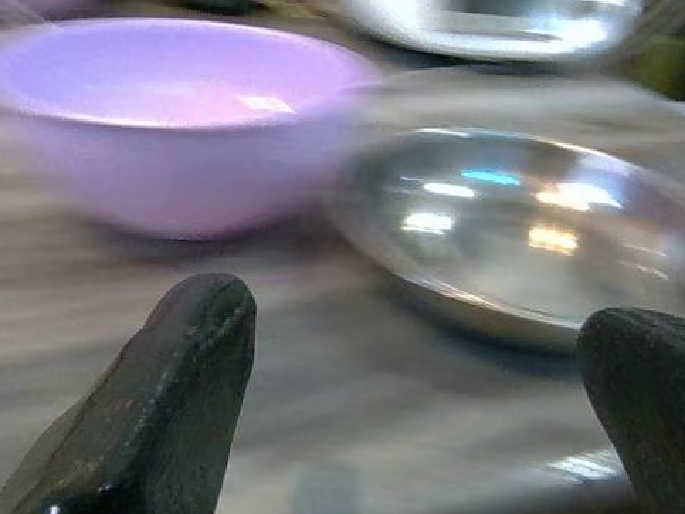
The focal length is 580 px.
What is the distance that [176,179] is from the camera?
191 millimetres

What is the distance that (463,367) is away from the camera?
0.618 feet

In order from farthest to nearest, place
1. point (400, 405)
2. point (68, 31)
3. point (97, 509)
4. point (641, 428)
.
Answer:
point (68, 31), point (400, 405), point (641, 428), point (97, 509)

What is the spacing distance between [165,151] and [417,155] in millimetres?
114

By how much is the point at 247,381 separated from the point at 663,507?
67mm

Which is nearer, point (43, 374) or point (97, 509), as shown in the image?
point (97, 509)

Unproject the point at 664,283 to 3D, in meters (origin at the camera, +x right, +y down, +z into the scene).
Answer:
(0.130, 0.010, 0.224)

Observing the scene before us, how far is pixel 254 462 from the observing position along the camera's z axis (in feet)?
0.51

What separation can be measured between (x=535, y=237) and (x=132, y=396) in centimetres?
21.7

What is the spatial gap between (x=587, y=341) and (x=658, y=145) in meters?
0.35

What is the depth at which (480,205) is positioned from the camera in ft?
0.83

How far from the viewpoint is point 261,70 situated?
0.910 ft

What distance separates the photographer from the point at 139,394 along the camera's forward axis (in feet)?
0.21

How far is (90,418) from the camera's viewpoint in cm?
6.3

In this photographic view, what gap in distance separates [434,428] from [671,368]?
0.10 m

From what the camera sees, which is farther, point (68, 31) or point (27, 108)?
point (68, 31)

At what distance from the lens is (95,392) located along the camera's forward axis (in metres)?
0.07

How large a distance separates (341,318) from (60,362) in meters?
0.09

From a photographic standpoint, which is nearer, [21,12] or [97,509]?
[97,509]

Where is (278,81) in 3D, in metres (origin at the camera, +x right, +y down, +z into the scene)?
(-0.029, -0.082, 0.275)

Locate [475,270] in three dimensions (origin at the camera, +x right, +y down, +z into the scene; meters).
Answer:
(0.054, 0.005, 0.229)

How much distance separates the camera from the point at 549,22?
496 mm

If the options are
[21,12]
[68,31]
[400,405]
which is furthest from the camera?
[21,12]
